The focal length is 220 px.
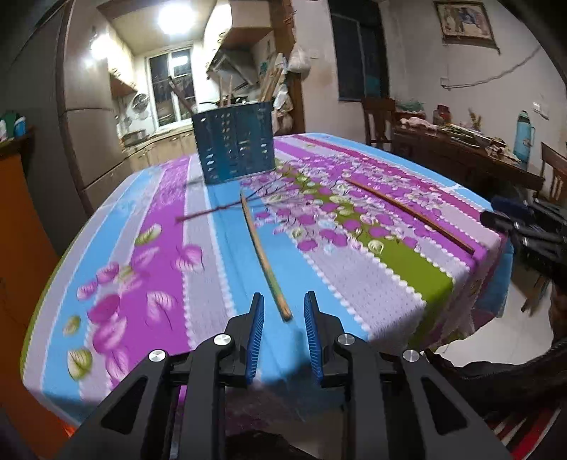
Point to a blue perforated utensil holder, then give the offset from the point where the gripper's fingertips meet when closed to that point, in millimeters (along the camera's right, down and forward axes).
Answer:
(235,145), offset (-86, -209, 233)

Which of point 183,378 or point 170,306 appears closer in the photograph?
point 183,378

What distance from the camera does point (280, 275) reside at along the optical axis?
18.7 cm

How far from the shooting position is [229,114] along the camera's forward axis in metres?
0.326

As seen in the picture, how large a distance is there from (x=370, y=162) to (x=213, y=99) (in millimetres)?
3452

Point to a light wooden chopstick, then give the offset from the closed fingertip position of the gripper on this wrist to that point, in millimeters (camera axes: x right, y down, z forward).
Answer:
(264, 256), offset (-17, -20, 73)

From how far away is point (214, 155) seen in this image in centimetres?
36.0

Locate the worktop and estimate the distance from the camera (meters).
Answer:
(170, 145), 2.562 meters

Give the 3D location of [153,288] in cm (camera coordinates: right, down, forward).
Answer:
(-12.5, 4.6, 18.0)

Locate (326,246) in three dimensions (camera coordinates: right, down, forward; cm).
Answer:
(4.3, 0.6, 21.2)

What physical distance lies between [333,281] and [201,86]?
12.478 ft

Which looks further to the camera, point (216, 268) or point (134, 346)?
point (216, 268)

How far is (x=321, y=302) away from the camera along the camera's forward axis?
159 millimetres

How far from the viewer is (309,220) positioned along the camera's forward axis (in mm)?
253

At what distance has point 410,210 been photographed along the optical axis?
9.81 inches

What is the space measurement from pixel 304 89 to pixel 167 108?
2589mm

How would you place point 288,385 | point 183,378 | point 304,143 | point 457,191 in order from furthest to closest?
point 304,143, point 457,191, point 288,385, point 183,378

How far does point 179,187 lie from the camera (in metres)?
0.410

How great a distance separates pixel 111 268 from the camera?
0.211 m

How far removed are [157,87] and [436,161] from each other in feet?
12.313
